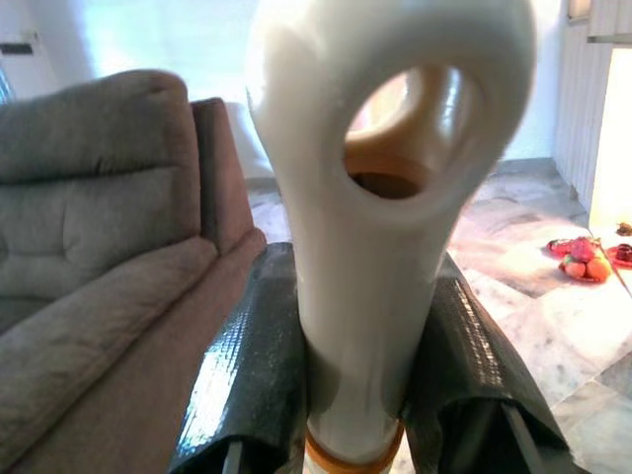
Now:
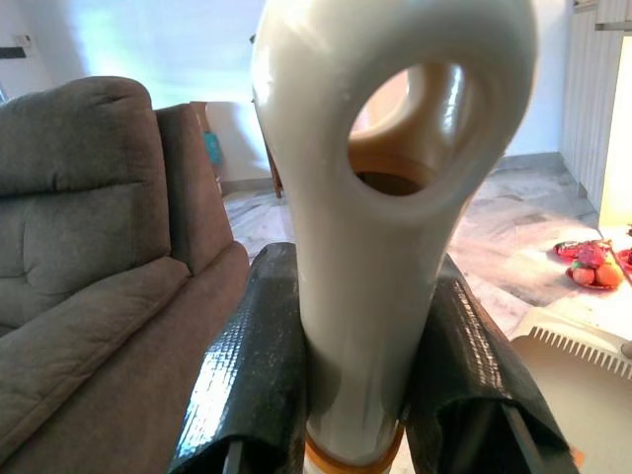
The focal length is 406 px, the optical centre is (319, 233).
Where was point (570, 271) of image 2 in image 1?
[562, 265]
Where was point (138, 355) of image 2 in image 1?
[176, 323]
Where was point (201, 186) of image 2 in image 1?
[230, 173]
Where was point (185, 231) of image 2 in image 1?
[214, 214]
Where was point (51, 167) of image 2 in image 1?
[97, 151]
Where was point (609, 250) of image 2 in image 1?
[599, 246]
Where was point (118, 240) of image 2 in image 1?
[157, 219]
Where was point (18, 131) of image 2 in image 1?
[66, 118]
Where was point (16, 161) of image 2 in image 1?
[62, 145]
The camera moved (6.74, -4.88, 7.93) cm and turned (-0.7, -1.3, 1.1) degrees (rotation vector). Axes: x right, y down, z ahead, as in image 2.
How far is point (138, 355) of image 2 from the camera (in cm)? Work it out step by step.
In image 1: (176, 323)
Lens distortion: small
Corrected for the turn = (176, 323) rotated by (0.7, 1.3, -1.1) degrees = (188, 320)
Shift in x = 188 - 138 = 50 px
Pixels from centre = 188 - 319 = -131 px
Depth = (focal length × move right - pixels from centre × move ahead) / shift = (406 × 6.74 - (-131) × 7.93) / 50 = (2736.44 - (-1038.83)) / 50 = 3775.27 / 50 = 75.5 cm
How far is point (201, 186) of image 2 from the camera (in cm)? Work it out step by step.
In image 1: (230, 173)
Lens distortion: small
Corrected for the turn = (230, 173) rotated by (0.7, 1.3, -1.1) degrees = (238, 170)
Shift in x = 238 - 201 = 37 px
Pixels from centre = 238 - 319 = -81 px
Depth = (focal length × move right - pixels from centre × move ahead) / shift = (406 × 6.74 - (-81) × 7.93) / 37 = (2736.44 - (-642.33)) / 37 = 3378.77 / 37 = 91.3 cm
